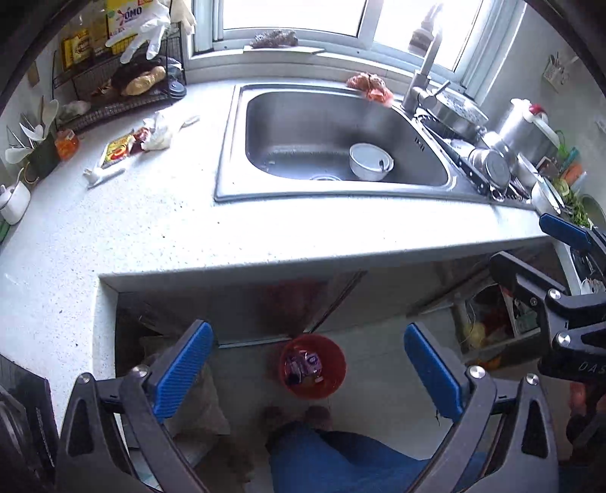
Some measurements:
Measured from the camera, the counter at <265, 235> is 24 centimeters away.
Of the surface at <323, 87> and the surface at <293, 200>, the one sitting further away is the surface at <323, 87>.
The z-distance from the camera to the surface at <172, 306> is 34 centimeters.
Of the two, the surface at <418, 189> and the surface at <194, 309>, the farther is the surface at <194, 309>.
The estimated depth of the surface at <124, 146> from the camera is 28 centimeters.
The camera's distance to the surface at <368, 210> comes out to 27 centimeters.
The counter at <265, 235> and the surface at <368, 210> are 13 centimeters apart.
